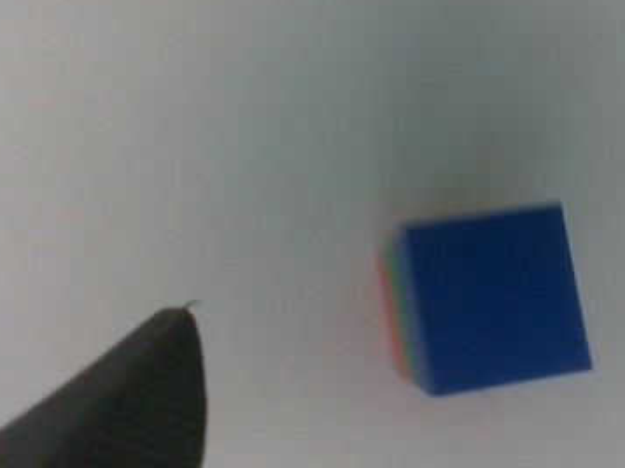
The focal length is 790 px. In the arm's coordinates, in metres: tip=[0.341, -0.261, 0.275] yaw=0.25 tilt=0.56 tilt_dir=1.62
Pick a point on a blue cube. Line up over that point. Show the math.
Blue cube: pixel (494, 297)
Going straight down, the gripper lands at: (375, 310)
Offset right in the picture ~ 0.031 m
Offset up in the picture ~ 0.005 m
Picture right, in the arm's axes = (cos(yaw), sin(yaw)) = (cos(0.25), sin(0.25)) = (0.969, 0.247)
Picture up, in the arm's axes = (-sin(yaw), cos(yaw)) = (-0.247, 0.969)
Move = offset right * picture right + offset up * picture up = 0.031 * (0.969, 0.247) + 0.005 * (-0.247, 0.969) = (0.029, 0.013) m
Target = tip + move = (0.341, -0.261) + (0.029, 0.013) = (0.370, -0.248) m
Length of the move = sqrt(0.029**2 + 0.013**2) = 0.032 m
Lined up to begin with (within 0.02 m)? 0.032 >= 0.02, so no
